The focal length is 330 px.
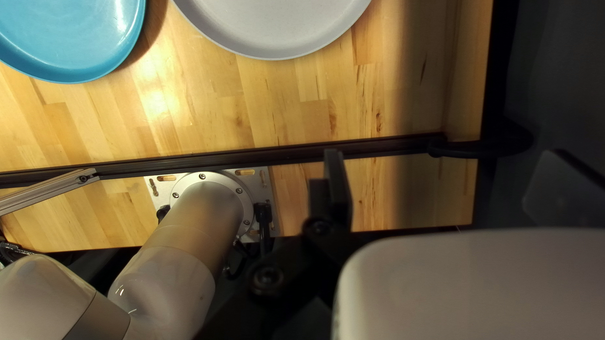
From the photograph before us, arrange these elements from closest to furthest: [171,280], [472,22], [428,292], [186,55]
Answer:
[428,292]
[171,280]
[472,22]
[186,55]

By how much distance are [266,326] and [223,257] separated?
0.32m

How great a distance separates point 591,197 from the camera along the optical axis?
4.53 inches

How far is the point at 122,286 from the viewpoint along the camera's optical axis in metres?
0.33

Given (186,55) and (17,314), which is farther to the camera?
(186,55)

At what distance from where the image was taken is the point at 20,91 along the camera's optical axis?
1.482ft

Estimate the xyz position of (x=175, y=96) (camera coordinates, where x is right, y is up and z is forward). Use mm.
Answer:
(-161, 94, 439)

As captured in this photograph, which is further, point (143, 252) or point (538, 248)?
point (143, 252)

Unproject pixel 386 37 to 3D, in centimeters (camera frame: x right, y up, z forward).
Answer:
(10.2, 15.1, 38.6)

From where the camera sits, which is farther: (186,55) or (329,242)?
(186,55)

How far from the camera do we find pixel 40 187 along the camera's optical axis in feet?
1.39

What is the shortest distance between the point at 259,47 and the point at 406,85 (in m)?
0.18

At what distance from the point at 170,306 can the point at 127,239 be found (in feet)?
1.01

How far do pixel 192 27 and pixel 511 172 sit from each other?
480 mm

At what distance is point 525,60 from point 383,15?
219 millimetres

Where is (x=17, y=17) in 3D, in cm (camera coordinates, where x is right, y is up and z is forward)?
(-34.2, 18.4, 40.6)

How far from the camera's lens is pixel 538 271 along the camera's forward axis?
6.8 centimetres

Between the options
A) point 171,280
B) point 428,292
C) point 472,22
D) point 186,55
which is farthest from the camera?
point 186,55

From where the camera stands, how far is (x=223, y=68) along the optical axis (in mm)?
418

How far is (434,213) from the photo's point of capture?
1.603ft

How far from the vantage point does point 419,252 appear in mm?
74

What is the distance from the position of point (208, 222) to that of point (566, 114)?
1.413 feet

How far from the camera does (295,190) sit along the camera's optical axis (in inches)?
19.25
